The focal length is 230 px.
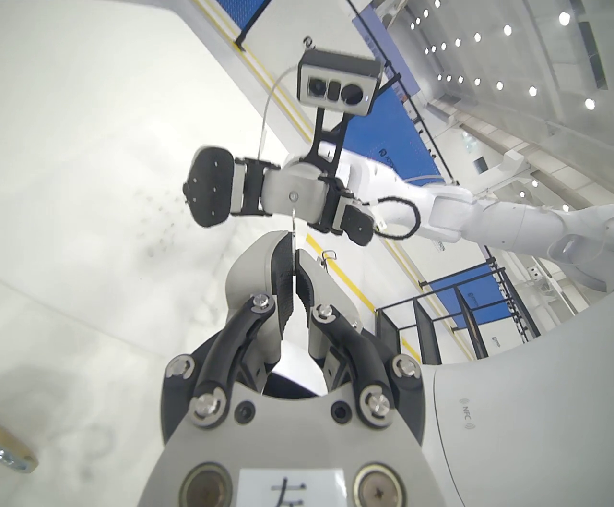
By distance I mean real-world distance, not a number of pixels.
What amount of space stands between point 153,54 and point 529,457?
2.702 feet

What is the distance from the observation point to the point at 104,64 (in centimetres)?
30.2

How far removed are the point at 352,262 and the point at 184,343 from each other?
228.4 centimetres

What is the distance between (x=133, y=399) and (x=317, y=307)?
8.62 inches

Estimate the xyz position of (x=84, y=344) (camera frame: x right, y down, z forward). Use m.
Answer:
(-0.186, 0.078, 0.187)

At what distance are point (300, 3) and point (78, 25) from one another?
2686 mm

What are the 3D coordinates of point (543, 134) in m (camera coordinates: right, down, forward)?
(4.844, -2.347, 4.078)

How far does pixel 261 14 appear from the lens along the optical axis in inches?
83.80

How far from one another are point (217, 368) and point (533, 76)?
6.603 metres

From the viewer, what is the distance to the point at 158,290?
0.252 meters

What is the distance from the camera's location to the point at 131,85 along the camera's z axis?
326mm

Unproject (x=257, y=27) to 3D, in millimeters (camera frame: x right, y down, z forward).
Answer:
(-421, -2308, 2203)

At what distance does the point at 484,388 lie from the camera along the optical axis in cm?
30.5

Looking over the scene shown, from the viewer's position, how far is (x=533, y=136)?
4.355 m

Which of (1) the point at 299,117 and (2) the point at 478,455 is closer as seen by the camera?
(2) the point at 478,455

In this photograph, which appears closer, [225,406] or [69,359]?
[225,406]

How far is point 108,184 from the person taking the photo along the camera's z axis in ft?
0.821

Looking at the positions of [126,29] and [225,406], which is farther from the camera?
[126,29]

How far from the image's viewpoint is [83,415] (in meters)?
0.169

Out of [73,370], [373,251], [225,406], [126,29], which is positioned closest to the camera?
[225,406]

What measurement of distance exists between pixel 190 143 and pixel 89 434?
0.391 meters

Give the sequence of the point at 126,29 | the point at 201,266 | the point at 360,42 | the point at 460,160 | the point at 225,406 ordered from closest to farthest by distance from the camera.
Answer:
1. the point at 225,406
2. the point at 201,266
3. the point at 126,29
4. the point at 360,42
5. the point at 460,160

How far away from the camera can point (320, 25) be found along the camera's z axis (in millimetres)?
2095
